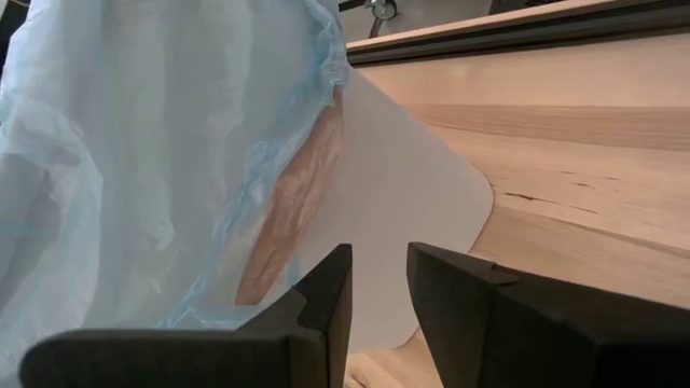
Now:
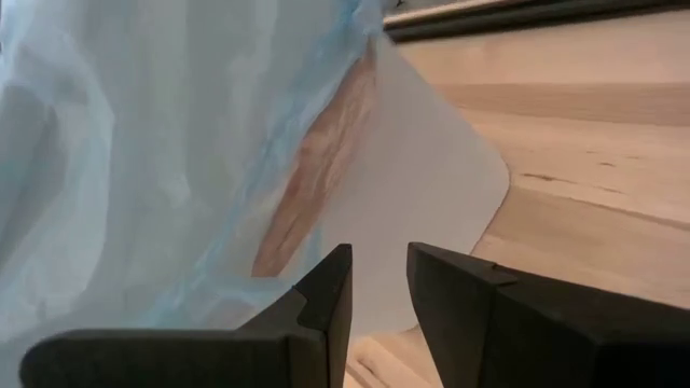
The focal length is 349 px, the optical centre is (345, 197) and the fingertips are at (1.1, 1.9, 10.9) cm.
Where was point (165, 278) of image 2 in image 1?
[154, 312]
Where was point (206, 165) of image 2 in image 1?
[189, 207]
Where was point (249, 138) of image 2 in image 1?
[226, 183]
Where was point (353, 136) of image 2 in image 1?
[323, 178]
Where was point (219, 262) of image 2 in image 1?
[204, 295]
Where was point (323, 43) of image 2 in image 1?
[295, 92]
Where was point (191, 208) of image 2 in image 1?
[175, 248]
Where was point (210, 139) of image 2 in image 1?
[192, 184]
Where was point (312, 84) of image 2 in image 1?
[284, 131]
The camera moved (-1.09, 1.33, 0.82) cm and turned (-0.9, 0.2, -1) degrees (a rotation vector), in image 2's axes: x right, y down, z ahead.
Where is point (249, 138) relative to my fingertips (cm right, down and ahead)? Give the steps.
Match in image 1: (226, 183)
Lens distortion: small
Corrected for the turn = (226, 183) rotated by (0.9, -0.2, 1) degrees = (225, 175)
Disparity in y = 175 - 138 = 37 px
Pixels from centre = 175 - 197 = -22 px
Depth = (focal length × move down - pixels from centre × move ahead) / disparity = (349 × 1.33 - (-22) × 0.82) / 37 = (464.17 - (-18.04)) / 37 = 482.21 / 37 = 13.0 cm
Right of the camera = (x - centre x) × depth / focal length = (249 - 345) × 13.0 / 349 = -3.6 cm
Down from the camera = (y - centre y) × depth / focal length = (138 - 197) × 13.0 / 349 = -2.2 cm
From the fingertips = (right, down, depth) - fingertips = (-3.6, -2.2, 13.0) - (1.1, 1.9, 10.9) = (-4.7, -4.1, 2.1) cm
Between the fingers? no
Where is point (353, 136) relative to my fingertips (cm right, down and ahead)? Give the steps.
Match in image 1: (323, 178)
Lens distortion: small
Corrected for the turn = (323, 178) rotated by (0.9, -0.2, 1) degrees = (322, 172)
Disparity in y = 172 - 136 = 36 px
Pixels from centre = 172 - 197 = -25 px
Depth = (focal length × move down - pixels from centre × move ahead) / disparity = (349 × 1.33 - (-25) × 0.82) / 36 = (464.17 - (-20.5)) / 36 = 484.67 / 36 = 13.5 cm
Right of the camera = (x - centre x) × depth / focal length = (353 - 345) × 13.5 / 349 = 0.3 cm
Down from the camera = (y - centre y) × depth / focal length = (136 - 197) × 13.5 / 349 = -2.4 cm
From the fingertips = (right, down, depth) - fingertips = (0.3, -2.4, 13.5) - (1.1, 1.9, 10.9) = (-0.8, -4.3, 2.6) cm
Between the fingers? no
